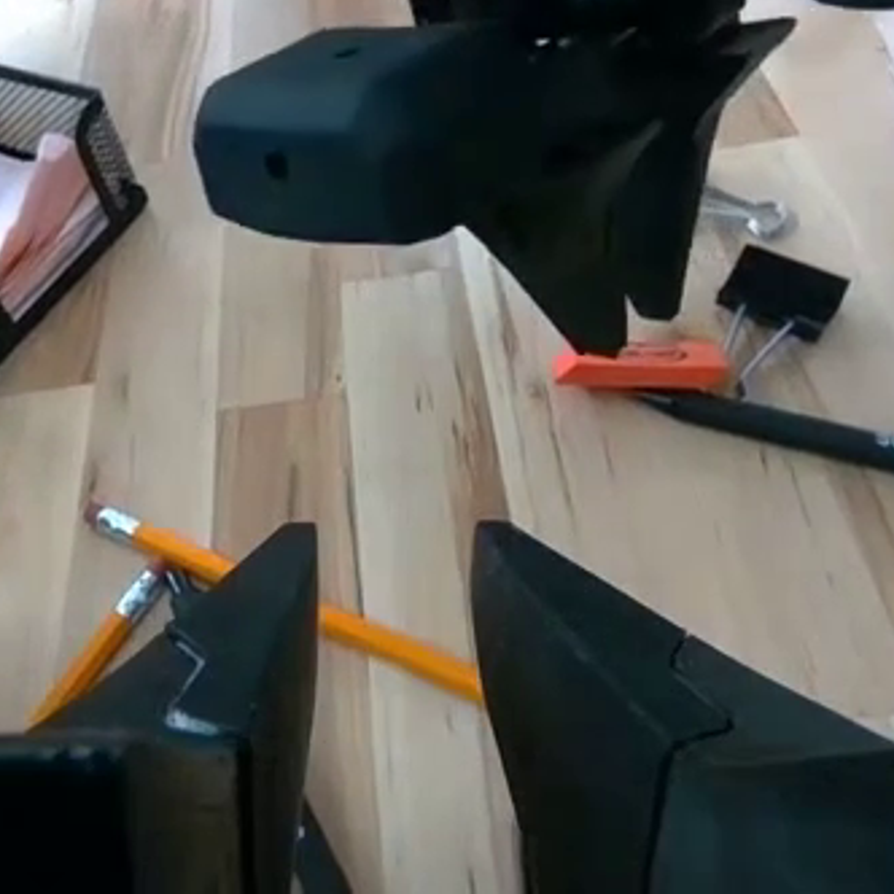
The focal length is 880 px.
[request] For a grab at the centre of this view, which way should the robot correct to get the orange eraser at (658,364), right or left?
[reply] right
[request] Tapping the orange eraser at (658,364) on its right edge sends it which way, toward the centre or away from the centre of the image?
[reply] toward the centre
